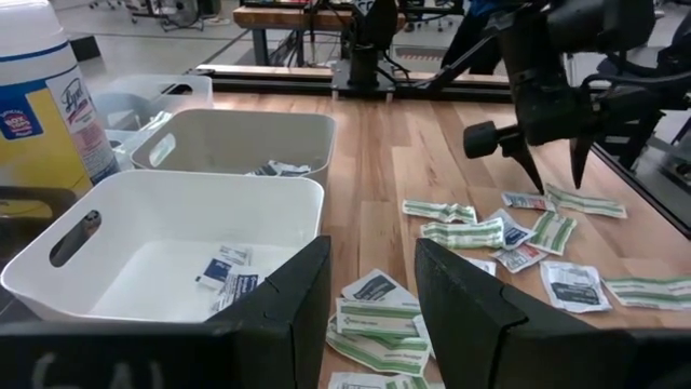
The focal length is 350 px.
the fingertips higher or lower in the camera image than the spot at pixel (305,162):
lower
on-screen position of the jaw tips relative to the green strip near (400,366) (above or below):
above
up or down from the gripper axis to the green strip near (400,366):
down
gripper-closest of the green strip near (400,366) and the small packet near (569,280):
green strip
